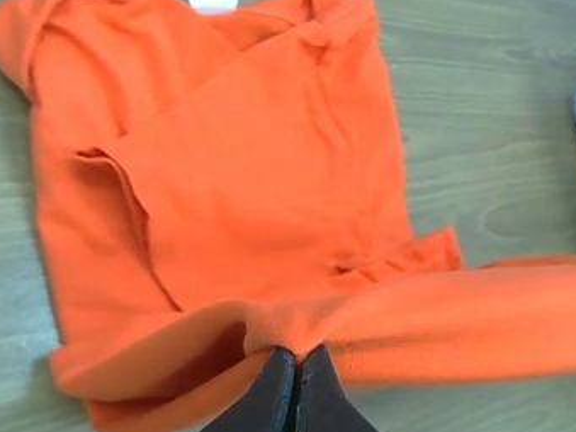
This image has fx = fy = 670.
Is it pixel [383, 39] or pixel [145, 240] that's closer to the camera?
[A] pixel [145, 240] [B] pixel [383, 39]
[A] pixel [145, 240]
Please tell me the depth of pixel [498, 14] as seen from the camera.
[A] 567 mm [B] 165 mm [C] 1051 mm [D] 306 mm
[A] 567 mm
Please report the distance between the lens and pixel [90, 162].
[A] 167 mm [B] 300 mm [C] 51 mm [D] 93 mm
[B] 300 mm
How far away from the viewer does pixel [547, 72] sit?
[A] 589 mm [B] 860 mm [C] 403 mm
[A] 589 mm
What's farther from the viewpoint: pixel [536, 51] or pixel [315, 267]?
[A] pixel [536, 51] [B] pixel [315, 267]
[A] pixel [536, 51]
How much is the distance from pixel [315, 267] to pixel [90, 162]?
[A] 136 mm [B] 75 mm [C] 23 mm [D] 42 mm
[A] 136 mm
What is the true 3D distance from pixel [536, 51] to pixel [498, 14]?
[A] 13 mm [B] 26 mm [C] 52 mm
[C] 52 mm
